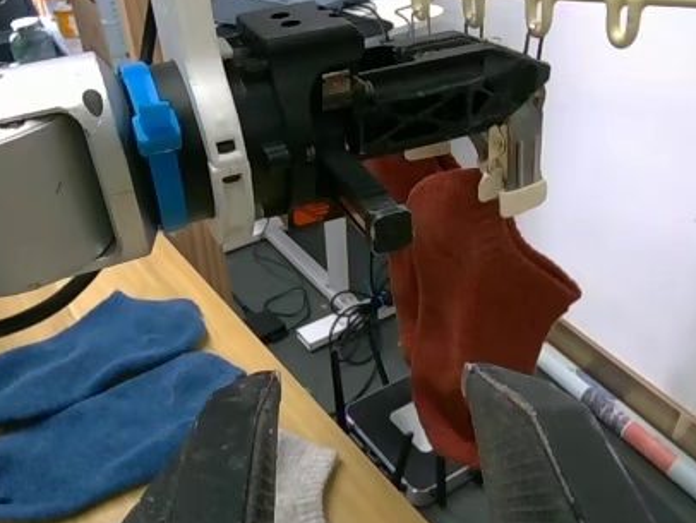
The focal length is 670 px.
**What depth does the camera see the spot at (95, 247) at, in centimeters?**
Somewhere near 19.5 cm.

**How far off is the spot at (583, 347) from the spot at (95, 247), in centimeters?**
I get 118.2 cm.

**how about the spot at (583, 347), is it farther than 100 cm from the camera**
yes

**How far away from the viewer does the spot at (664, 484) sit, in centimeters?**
108.3 cm from the camera.

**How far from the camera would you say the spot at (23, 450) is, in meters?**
0.387 m or so.

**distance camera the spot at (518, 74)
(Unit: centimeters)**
22.5 cm from the camera.

